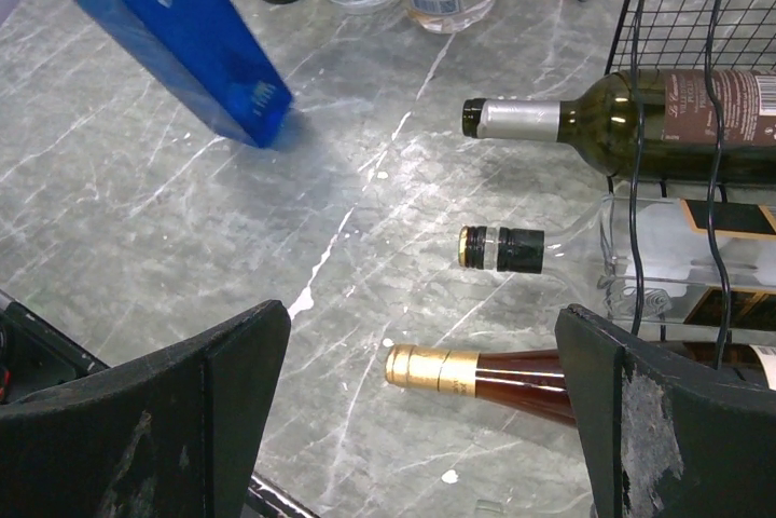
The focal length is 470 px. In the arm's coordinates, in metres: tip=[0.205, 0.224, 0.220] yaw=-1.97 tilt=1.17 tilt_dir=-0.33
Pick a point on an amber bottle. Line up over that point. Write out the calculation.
Amber bottle: at (513, 380)
Where the gripper would land: (474, 357)
Gap right in the image ≈ 0.025 m
Gap up in the image ≈ -0.015 m
Image right, in the arm's axes = (cos(yaw), sin(yaw)) = (cos(-1.97), sin(-1.97)) = (-0.389, -0.921)
Image up, in the arm's axes = (-sin(yaw), cos(yaw)) = (0.921, -0.389)
Move = gap right * image right + gap up * image up = 0.025 * (-0.389, -0.921) + (-0.015) * (0.921, -0.389) = (-0.024, -0.017) m
Target = tip + move = (0.205, 0.224) + (-0.024, -0.017) = (0.181, 0.207) m
Distance to move = sqrt((-0.024)^2 + (-0.017)^2) = 0.029 m
Lined up before the move (within 0.02 m)? 0.029 >= 0.02, so no
